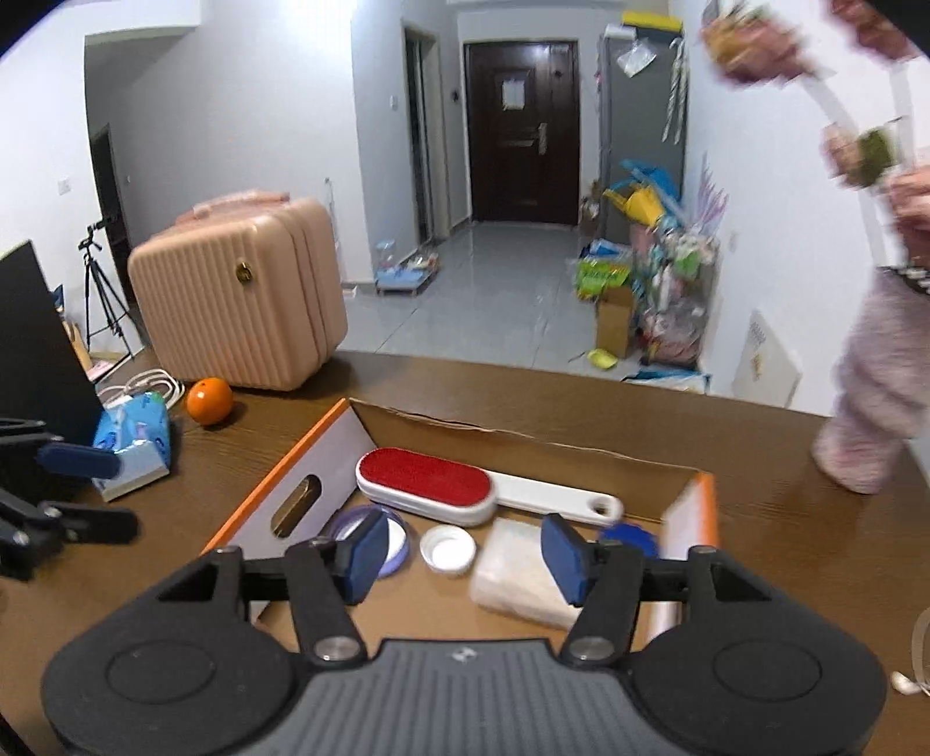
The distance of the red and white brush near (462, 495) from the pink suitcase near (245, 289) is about 334 millimetres.
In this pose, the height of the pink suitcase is 241 millimetres.
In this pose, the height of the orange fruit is 50 millimetres.
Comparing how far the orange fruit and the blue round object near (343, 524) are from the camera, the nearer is the blue round object.
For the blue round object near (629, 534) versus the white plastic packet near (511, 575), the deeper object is the blue round object.
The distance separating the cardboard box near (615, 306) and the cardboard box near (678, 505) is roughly 1746 millimetres.
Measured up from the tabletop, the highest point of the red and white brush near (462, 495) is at 31 millimetres.
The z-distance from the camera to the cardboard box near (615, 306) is 1878 millimetres.
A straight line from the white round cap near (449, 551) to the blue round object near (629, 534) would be 142 millimetres long.
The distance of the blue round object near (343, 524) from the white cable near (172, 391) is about 429 millimetres.
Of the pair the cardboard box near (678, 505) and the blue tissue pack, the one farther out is the blue tissue pack.
